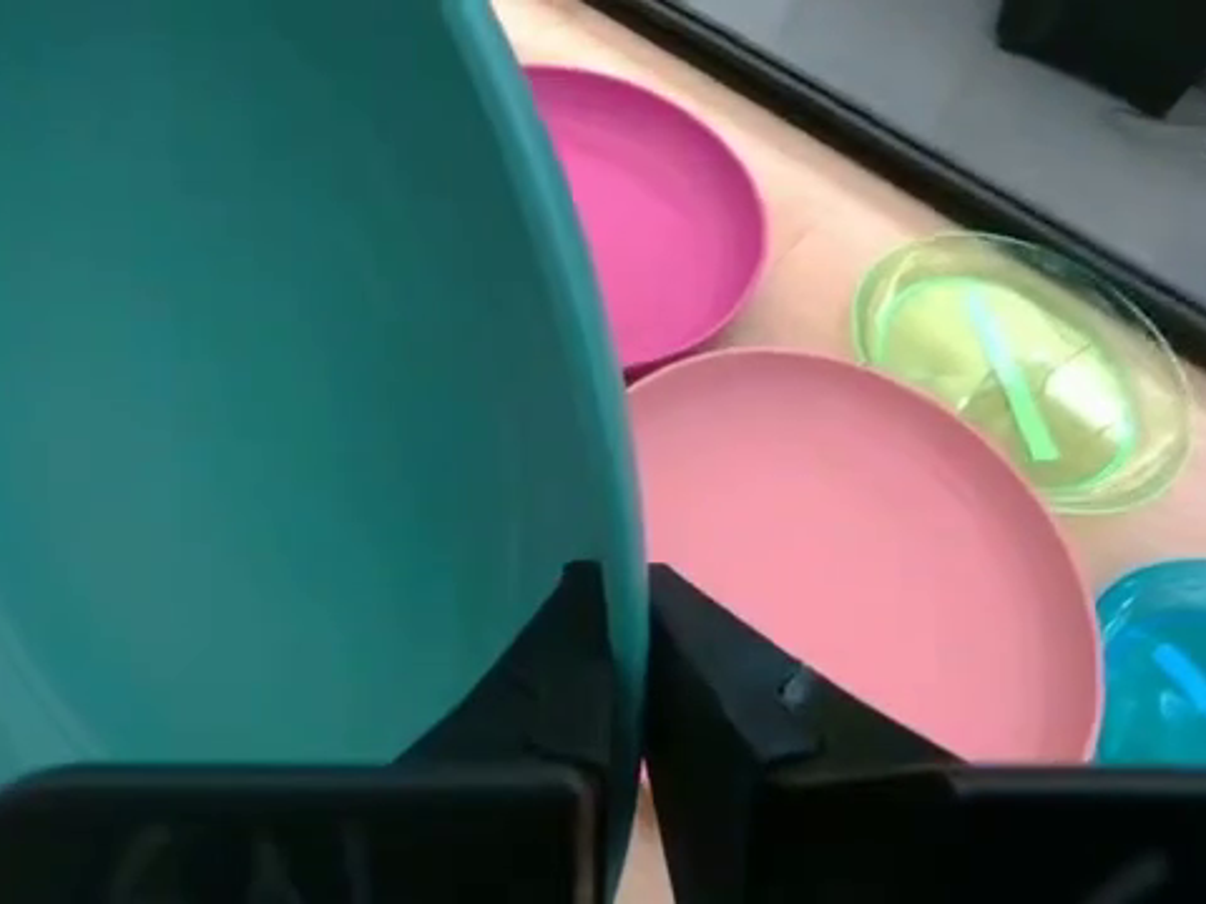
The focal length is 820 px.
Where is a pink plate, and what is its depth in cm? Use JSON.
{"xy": [842, 513], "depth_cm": 32.5}
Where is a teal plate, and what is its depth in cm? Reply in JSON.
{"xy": [177, 387], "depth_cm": 15.1}
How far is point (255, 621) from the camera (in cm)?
15.8
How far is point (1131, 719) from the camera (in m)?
0.294
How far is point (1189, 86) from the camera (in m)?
1.995
